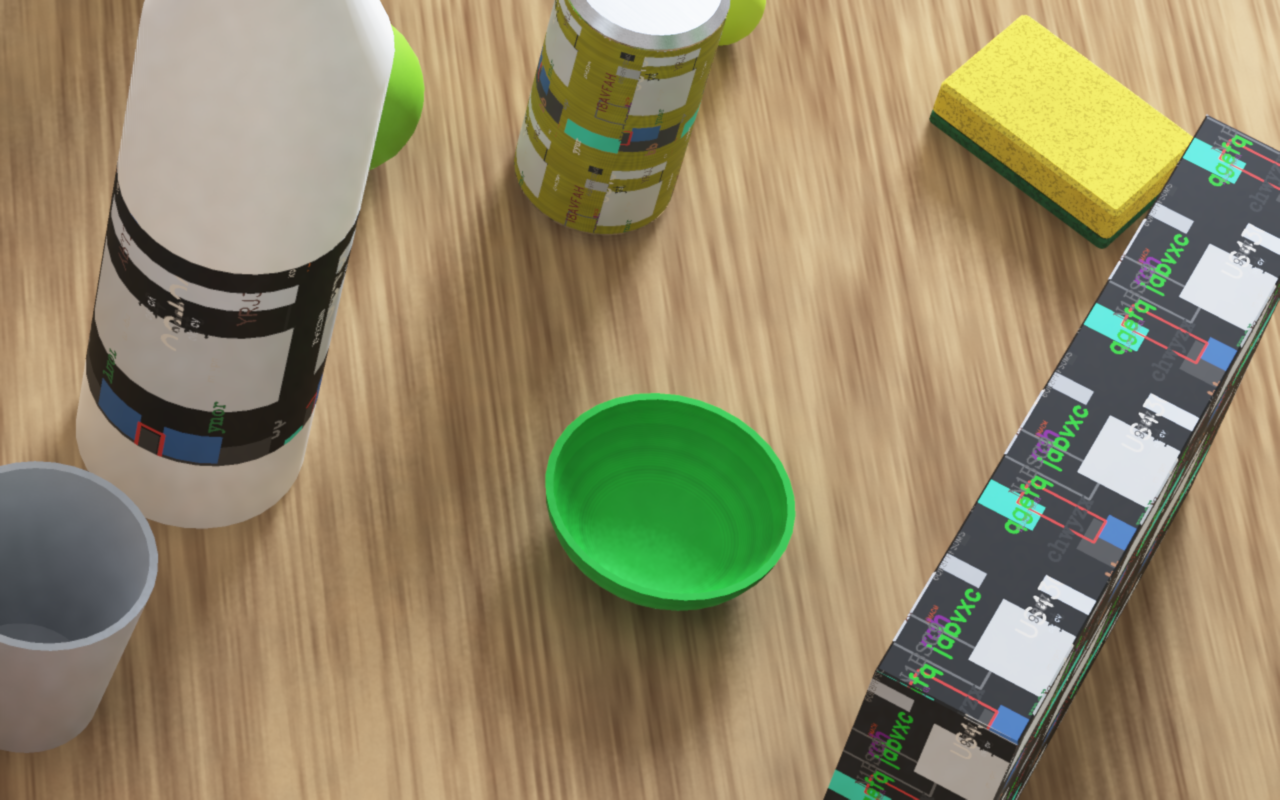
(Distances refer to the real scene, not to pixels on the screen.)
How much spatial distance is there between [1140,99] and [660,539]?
311 mm

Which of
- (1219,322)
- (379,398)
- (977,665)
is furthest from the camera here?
(379,398)

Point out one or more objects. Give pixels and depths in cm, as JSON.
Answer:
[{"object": "bowl", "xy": [668, 501], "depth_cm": 188.1}]

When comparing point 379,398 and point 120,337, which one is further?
point 379,398

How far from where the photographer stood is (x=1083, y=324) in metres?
1.721

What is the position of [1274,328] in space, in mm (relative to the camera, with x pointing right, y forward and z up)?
(260, 1998, 29)

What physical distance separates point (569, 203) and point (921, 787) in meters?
0.383

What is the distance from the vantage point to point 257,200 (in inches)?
66.29

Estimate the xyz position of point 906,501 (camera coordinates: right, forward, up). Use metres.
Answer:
(0.104, 1.908, -0.040)

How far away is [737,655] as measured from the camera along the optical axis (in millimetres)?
1848

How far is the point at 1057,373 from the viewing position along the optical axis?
67.12 inches

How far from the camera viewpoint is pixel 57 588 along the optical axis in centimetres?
177.7

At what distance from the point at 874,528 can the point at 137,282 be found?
32.5 centimetres

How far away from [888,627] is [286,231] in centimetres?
31.2

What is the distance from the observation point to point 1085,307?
6.514ft

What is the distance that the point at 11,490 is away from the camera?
174.0 centimetres

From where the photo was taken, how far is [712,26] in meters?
1.877

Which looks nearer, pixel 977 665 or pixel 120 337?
pixel 977 665
